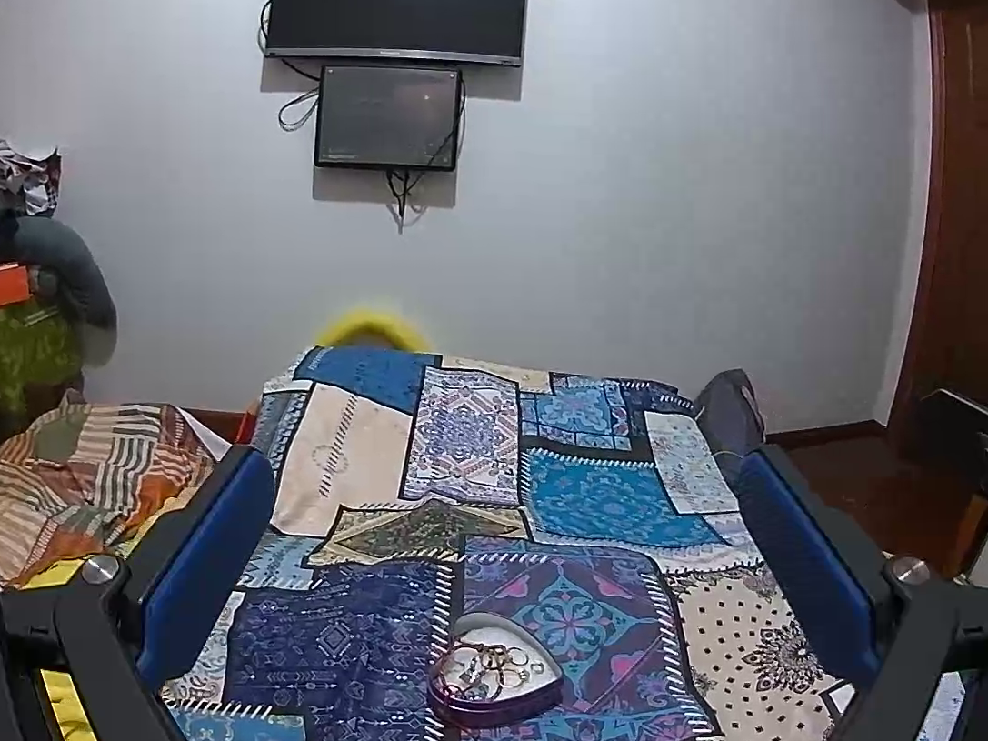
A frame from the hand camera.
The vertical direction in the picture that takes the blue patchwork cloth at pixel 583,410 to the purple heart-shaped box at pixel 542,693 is down.
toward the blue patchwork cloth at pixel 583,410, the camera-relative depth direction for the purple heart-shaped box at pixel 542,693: farther
